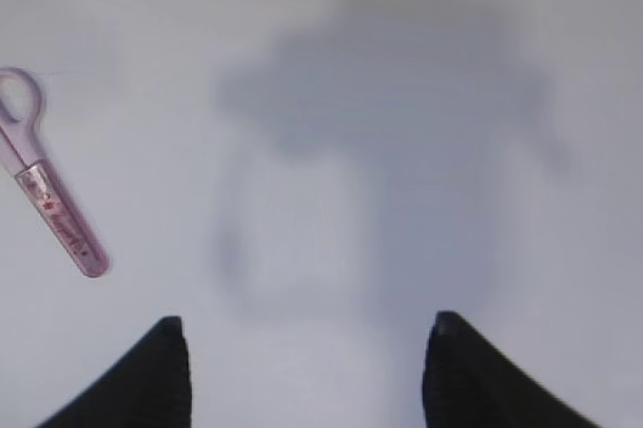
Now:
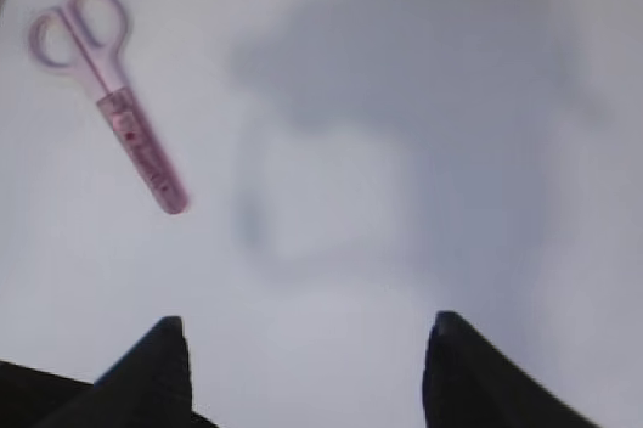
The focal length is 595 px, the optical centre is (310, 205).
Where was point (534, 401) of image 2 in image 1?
on the gripper
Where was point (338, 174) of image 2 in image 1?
[252, 227]
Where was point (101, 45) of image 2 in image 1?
[17, 121]
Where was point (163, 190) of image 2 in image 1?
[83, 255]
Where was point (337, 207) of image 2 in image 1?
[253, 258]
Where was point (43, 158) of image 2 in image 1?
out of view
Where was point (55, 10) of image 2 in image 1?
out of view
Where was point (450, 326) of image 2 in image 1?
on the gripper
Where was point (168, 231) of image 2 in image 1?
[91, 295]
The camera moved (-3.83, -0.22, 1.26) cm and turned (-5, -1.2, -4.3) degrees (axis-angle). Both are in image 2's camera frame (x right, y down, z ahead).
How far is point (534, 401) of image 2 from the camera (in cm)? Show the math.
In image 1: it moves with the camera, so can't triangulate
Depth by eye ≈ 8.4 cm
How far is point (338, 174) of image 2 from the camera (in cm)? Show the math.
In image 1: (252, 227)
Lens distortion: small
Without the rotation = (252, 227) rotated by (5, 1.2, 4.3) degrees = (265, 171)
Shift in x = 265 − 338 = -73 px
Pixels from centre = 265 − 310 = -45 px
Depth = (focal length × move right − pixels from centre × move ahead) ÷ shift = (595 × (-3.83) − (-45) × 1.26) ÷ (-73) = (-2278.85 − (-56.7)) ÷ (-73) = -2222.15 ÷ (-73) = 30.4 cm
